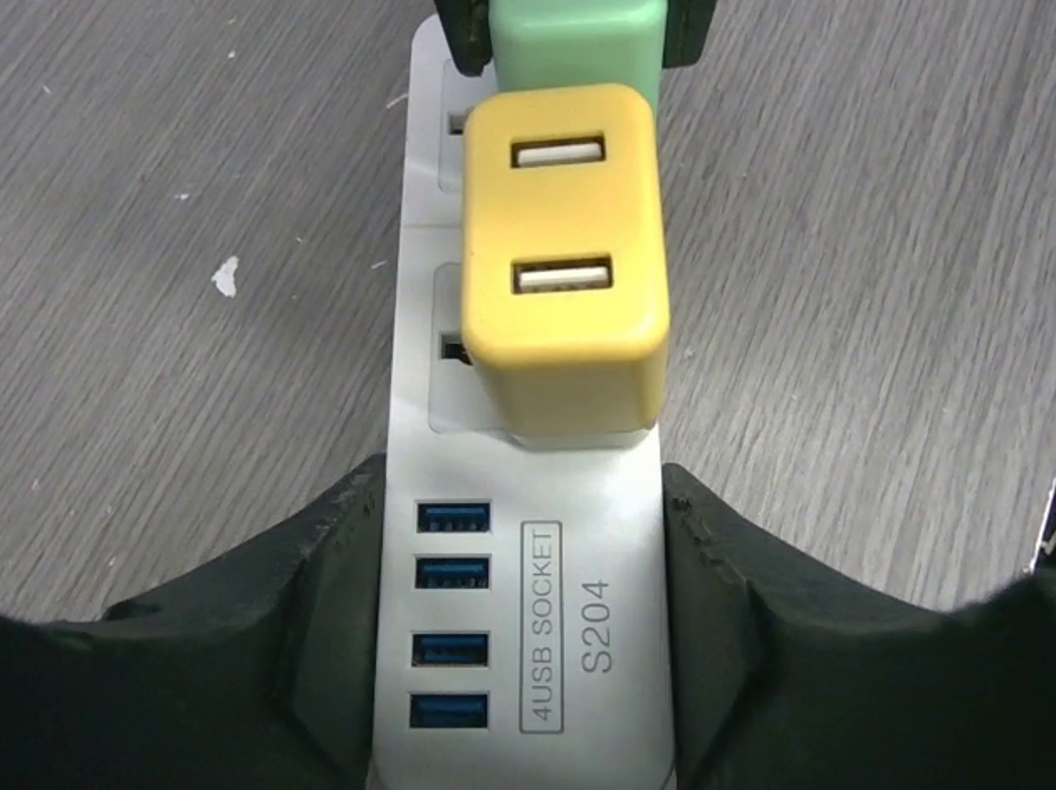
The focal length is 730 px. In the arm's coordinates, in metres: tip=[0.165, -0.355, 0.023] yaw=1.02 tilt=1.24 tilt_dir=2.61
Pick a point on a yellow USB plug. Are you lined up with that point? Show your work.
Yellow USB plug: at (563, 223)
Going straight down, the gripper lands at: (523, 479)
Gap right in the picture ≈ 0.010 m
Gap up in the picture ≈ 0.014 m
Picture right, in the arm's axes = (cos(yaw), sin(yaw)) = (cos(1.02), sin(1.02)) = (0.523, 0.852)
Picture up, in the arm's axes = (-sin(yaw), cos(yaw)) = (-0.852, 0.523)
Move = gap right × picture right + gap up × picture up = 0.010 × (0.523, 0.852) + 0.014 × (-0.852, 0.523) = (-0.007, 0.016) m
Target = tip + move = (0.165, -0.355) + (-0.007, 0.016) = (0.158, -0.339) m
Length of the move = √((-0.007)² + 0.016²) = 0.017 m
Lined up (within 0.02 m)? 0.017 < 0.02, so yes
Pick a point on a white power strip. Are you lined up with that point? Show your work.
White power strip: at (522, 705)
Going straight down, the gripper lands at: (523, 479)
Gap right in the picture ≈ 0.002 m
Gap up in the picture ≈ -0.042 m
Picture right, in the arm's axes = (cos(yaw), sin(yaw)) = (cos(1.02), sin(1.02)) = (0.523, 0.852)
Picture up, in the arm's axes = (-sin(yaw), cos(yaw)) = (-0.852, 0.523)
Move = gap right × picture right + gap up × picture up = 0.002 × (0.523, 0.852) + (-0.042) × (-0.852, 0.523) = (0.037, -0.020) m
Target = tip + move = (0.165, -0.355) + (0.037, -0.020) = (0.202, -0.375) m
Length of the move = √(0.037² + (-0.020)²) = 0.042 m
Lined up (within 0.02 m)? 0.042 ≥ 0.02, so no
